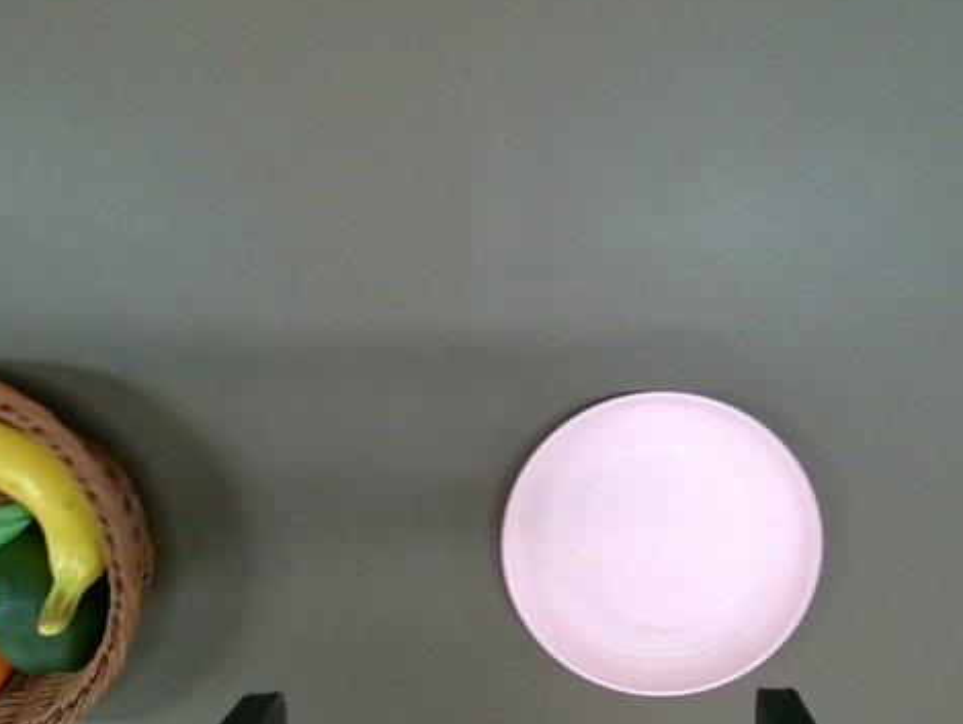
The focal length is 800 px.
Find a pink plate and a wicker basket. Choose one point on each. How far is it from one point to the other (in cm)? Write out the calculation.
Pink plate: at (662, 544), depth ≈ 51.5 cm
Wicker basket: at (33, 708), depth ≈ 49.4 cm
Gap across the image ≈ 41.0 cm
Depth gap = 51.5 - 49.4 = 2.1 cm
Total distance = sqrt(gap across the image^2 + depth gap^2) = sqrt(41.0^2 + 2.1^2) = 41.1 cm
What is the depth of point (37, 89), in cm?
49.3
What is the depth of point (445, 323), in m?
0.50
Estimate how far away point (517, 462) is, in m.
0.52
